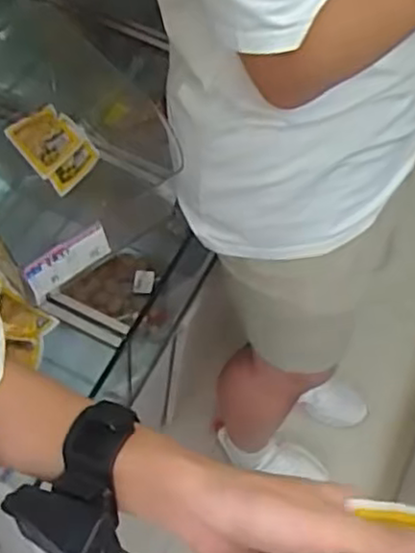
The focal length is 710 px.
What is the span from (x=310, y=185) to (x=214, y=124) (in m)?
0.138

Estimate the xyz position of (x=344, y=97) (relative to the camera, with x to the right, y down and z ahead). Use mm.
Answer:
(149, -195, 788)

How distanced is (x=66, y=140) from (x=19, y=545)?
1.940 feet

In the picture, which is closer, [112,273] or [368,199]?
[368,199]

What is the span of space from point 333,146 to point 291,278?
0.201 metres

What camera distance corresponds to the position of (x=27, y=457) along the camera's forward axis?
0.450m

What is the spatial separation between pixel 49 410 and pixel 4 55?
3.377 ft

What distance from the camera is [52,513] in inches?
16.09

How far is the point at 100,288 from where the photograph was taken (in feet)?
3.749

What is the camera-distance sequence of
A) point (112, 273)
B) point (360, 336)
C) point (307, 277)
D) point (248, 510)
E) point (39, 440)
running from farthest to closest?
point (360, 336)
point (112, 273)
point (307, 277)
point (39, 440)
point (248, 510)

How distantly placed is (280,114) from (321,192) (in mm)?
130

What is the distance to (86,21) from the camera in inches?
48.50

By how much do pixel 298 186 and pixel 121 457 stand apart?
0.536 m

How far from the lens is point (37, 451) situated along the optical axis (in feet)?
1.473

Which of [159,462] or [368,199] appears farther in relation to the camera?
[368,199]

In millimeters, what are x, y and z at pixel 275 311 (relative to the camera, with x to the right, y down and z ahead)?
(96, 50, 1018)

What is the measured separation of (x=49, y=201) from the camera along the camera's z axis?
118.8cm

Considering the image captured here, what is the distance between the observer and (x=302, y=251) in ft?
3.064

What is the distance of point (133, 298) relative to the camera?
110.9 centimetres

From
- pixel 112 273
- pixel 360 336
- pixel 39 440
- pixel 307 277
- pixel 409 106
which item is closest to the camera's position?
pixel 39 440

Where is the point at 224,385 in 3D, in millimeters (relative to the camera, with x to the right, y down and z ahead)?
(29, 195, 1265)

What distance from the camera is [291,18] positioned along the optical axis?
62.6cm
